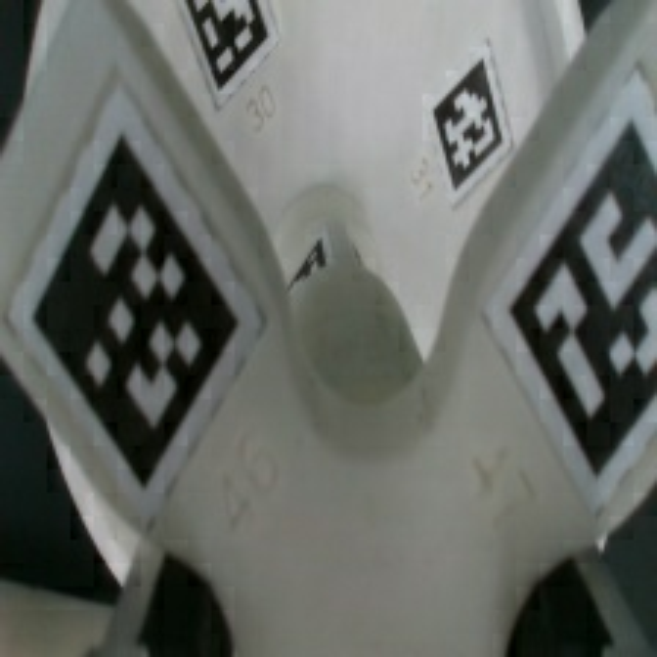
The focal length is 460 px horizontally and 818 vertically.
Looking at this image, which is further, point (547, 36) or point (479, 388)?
point (547, 36)

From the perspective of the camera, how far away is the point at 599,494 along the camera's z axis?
66 mm

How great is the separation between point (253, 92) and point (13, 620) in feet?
0.505

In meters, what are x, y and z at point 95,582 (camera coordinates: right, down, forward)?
(-0.101, 0.062, 0.197)

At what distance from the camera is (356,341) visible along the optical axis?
0.104 m

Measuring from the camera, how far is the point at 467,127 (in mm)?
172

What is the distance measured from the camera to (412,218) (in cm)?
17.7

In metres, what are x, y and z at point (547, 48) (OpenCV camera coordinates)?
(0.076, -0.055, 0.164)

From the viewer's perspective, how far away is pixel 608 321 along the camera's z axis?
0.200 feet

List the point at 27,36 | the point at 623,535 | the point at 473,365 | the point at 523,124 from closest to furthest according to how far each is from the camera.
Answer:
the point at 473,365 → the point at 27,36 → the point at 523,124 → the point at 623,535

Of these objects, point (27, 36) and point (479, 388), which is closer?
point (479, 388)

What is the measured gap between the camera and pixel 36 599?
0.193 meters

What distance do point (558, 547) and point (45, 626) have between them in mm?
199

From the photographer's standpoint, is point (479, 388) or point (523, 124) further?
point (523, 124)

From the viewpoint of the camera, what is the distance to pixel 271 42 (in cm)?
15.8

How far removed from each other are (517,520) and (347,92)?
0.118 metres

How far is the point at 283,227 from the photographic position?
170 millimetres

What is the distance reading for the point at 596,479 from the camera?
6.6 centimetres

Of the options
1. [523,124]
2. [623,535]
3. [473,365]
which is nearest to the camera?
[473,365]

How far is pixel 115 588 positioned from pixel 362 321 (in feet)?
0.491

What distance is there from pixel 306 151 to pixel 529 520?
11.9 cm

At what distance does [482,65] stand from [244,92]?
0.279 feet

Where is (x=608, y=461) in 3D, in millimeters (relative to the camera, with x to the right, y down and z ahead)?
(39, 11, 65)
